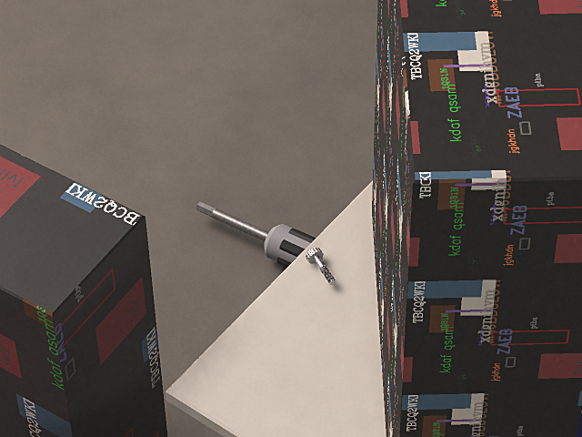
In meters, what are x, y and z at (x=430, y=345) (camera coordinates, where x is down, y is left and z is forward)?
(0.042, -0.046, 0.646)

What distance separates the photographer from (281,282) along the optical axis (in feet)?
2.720

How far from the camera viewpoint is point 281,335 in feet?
2.658

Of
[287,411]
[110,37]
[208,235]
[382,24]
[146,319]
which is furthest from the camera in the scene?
[110,37]

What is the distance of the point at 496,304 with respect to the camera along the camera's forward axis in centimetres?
63.1

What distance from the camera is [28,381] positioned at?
811 mm

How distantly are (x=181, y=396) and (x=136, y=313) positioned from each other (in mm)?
53

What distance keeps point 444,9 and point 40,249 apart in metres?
0.225

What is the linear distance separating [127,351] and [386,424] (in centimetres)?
12.5

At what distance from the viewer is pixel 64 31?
3.650 ft

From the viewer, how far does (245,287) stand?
3.240ft

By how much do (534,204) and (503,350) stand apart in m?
0.073

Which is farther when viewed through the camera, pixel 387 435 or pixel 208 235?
pixel 208 235

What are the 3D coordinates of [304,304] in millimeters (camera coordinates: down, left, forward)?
(36, -6, 821)

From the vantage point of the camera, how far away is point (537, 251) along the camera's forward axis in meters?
0.612

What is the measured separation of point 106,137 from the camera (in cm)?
105.7

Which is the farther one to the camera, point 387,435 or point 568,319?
point 387,435

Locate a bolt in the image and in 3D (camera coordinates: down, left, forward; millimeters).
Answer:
[316, 259], at (17, -11, 831)
